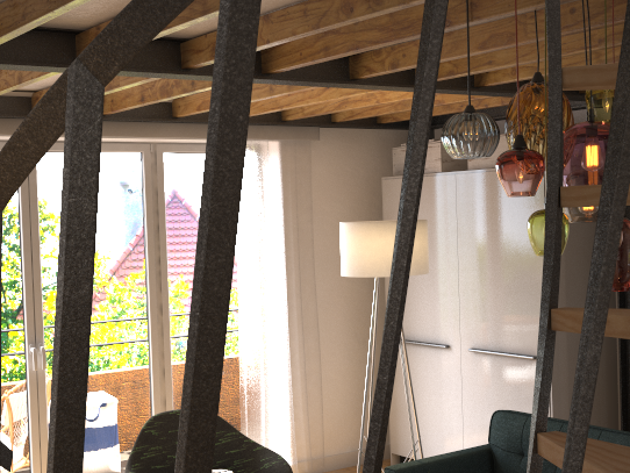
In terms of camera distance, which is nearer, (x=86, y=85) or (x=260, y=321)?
(x=86, y=85)

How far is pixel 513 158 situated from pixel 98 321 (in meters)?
3.91

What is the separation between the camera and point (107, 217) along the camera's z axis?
21.0 feet

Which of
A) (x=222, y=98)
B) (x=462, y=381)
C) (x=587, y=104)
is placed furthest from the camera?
(x=462, y=381)

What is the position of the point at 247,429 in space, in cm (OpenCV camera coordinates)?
(-44, 125, 664)

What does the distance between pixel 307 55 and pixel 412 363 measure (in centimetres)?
316

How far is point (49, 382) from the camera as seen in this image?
6.19 meters

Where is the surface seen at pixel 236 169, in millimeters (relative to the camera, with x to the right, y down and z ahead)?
(-80, -69, 1052)

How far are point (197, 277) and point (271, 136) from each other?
569cm

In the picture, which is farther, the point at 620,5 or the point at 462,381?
the point at 462,381

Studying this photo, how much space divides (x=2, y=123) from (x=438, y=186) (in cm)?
267

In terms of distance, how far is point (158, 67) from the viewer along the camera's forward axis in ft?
13.9

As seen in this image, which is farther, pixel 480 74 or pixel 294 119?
pixel 294 119

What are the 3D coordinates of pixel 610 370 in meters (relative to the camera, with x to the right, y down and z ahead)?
(1.77, 0.80, 6.12)

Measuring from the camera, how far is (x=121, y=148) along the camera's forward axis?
644 cm

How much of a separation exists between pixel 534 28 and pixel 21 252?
352 centimetres

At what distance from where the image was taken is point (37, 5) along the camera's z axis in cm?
314

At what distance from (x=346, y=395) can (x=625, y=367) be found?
2.00 m

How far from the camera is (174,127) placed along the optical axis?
6310mm

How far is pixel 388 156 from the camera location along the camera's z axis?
7.36 metres

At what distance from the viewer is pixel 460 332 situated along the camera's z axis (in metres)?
6.45

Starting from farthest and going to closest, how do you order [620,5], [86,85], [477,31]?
1. [477,31]
2. [620,5]
3. [86,85]

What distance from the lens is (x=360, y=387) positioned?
23.7 ft
